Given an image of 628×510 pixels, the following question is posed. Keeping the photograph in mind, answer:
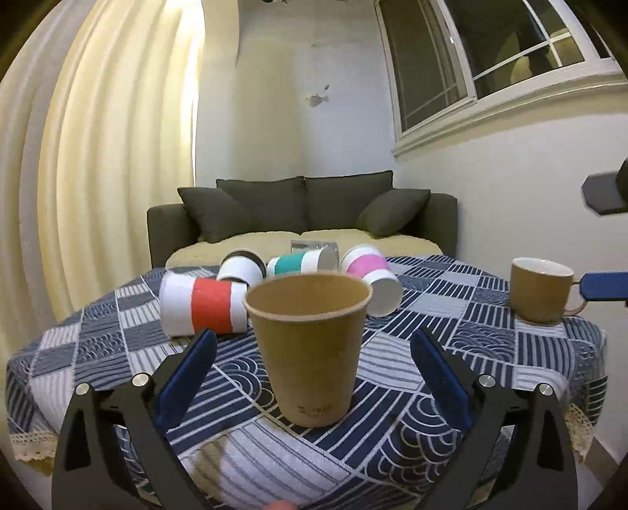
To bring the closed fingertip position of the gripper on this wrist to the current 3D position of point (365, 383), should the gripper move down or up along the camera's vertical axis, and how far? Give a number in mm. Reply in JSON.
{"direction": "down", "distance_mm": 59}

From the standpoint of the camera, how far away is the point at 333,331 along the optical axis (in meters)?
0.10

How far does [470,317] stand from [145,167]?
4.794ft

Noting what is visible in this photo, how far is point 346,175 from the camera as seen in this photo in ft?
4.94

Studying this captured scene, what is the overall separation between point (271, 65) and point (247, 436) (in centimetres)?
193.1

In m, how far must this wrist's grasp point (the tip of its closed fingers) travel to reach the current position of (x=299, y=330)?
0.03

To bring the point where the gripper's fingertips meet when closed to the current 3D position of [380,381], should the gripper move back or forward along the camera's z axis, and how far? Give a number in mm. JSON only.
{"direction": "forward", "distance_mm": 38}

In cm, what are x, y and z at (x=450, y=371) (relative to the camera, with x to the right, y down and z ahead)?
(5.0, 4.1, 7.4)

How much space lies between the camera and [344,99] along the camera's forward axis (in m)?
1.38

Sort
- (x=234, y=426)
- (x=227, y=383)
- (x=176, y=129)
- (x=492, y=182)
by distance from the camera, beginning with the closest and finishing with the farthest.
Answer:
(x=234, y=426)
(x=227, y=383)
(x=492, y=182)
(x=176, y=129)

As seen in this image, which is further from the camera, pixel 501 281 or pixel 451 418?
pixel 501 281

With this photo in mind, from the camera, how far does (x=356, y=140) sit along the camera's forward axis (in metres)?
1.46

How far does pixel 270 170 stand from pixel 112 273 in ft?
3.69

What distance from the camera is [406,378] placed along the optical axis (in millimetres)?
165

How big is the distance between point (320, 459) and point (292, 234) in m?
1.16

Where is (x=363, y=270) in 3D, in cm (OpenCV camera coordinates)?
(5.9, 1.1, 29.5)

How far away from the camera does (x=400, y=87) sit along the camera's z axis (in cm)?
121.5

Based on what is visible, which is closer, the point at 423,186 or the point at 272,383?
the point at 272,383

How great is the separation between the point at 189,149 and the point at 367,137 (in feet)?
4.28

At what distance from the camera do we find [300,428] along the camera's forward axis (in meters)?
0.13

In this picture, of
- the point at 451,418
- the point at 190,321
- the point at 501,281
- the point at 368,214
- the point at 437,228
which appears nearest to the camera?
the point at 451,418

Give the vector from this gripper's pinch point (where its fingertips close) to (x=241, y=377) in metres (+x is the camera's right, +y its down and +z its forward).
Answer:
(-0.060, 0.060, 0.047)

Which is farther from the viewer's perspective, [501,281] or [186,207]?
[186,207]

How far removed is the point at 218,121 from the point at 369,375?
1781 millimetres

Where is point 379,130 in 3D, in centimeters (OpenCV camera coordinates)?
(43.6, -90.4, 144.1)

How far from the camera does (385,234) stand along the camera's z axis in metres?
1.01

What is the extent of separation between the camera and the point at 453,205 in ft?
2.90
